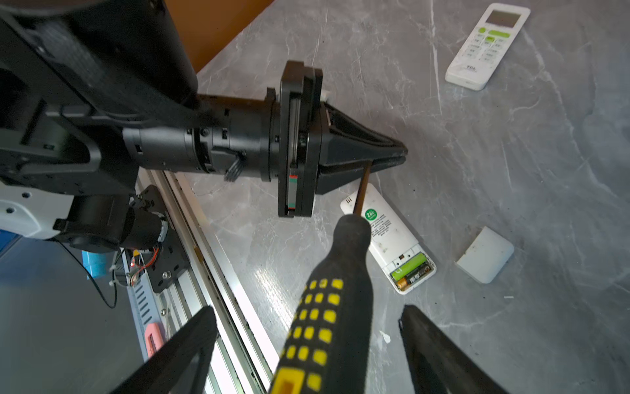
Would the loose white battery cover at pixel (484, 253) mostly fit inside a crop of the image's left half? no
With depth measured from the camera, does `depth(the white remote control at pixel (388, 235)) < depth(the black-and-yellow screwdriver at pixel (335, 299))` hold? no
